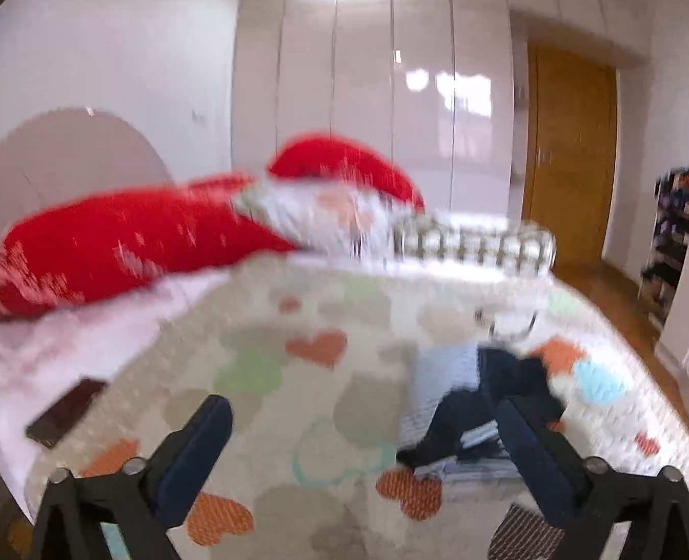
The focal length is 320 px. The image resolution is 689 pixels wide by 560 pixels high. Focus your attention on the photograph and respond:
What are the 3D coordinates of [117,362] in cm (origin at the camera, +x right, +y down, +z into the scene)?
(-36.5, 12.1, 39.5)

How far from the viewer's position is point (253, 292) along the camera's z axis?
2.006ft

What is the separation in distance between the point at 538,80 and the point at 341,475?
3162 mm

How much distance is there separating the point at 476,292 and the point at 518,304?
3.64 inches

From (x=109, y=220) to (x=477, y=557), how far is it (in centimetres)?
85.1

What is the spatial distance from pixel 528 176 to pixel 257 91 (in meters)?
2.386

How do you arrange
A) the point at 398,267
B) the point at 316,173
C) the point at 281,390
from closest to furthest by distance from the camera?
1. the point at 281,390
2. the point at 398,267
3. the point at 316,173

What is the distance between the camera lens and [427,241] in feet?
2.443

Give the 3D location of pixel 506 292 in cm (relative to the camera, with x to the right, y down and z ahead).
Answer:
(34.1, 2.2, 60.5)

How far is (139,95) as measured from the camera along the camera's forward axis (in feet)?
4.253

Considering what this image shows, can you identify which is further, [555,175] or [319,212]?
[555,175]

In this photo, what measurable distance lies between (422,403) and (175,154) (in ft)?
6.792

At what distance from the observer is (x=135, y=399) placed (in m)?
0.324

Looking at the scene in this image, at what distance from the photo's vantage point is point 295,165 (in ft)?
2.700

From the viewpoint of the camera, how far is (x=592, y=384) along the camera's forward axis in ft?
1.021

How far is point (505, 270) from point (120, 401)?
820mm

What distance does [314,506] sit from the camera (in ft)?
0.703

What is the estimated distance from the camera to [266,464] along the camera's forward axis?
0.257 m

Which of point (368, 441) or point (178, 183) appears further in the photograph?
point (178, 183)

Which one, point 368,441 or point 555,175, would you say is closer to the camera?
point 368,441

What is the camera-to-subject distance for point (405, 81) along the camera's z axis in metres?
1.839

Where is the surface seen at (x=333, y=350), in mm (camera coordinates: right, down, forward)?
(-15, 98, 436)

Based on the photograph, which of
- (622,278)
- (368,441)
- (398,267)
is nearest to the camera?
(368,441)
